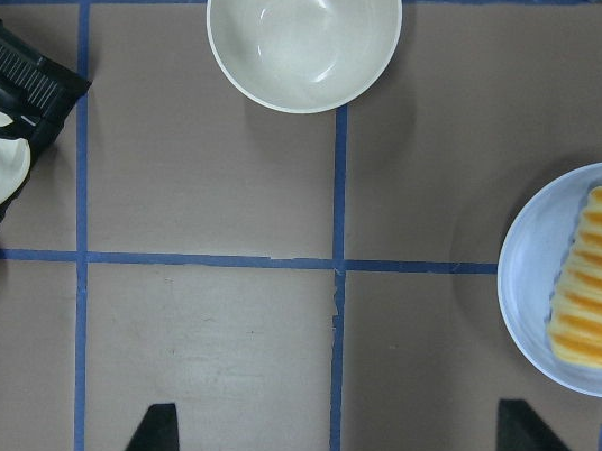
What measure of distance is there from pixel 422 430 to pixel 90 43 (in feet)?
1.541

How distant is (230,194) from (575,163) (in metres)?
0.309

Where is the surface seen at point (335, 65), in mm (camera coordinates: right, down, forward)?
(30, -140, 455)

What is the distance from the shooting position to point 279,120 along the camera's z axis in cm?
47.4

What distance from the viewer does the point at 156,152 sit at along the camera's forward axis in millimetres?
480

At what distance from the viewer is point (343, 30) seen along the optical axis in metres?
0.452

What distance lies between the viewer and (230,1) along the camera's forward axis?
16.61 inches

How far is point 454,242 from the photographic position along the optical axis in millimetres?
470

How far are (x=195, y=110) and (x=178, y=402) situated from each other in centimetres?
27.2

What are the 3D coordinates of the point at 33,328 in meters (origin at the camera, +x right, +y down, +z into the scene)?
(-0.254, 0.098, 0.491)

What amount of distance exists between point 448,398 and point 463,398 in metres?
0.013

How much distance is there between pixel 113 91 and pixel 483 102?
1.101 ft

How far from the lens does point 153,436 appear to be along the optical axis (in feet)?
0.409

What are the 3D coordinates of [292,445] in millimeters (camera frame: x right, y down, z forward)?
(-8, 204, 482)

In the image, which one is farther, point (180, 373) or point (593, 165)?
point (180, 373)

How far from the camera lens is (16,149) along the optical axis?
0.457 m

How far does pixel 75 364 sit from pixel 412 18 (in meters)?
0.445

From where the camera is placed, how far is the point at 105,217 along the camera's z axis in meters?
0.484

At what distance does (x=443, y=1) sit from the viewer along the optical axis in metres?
0.463
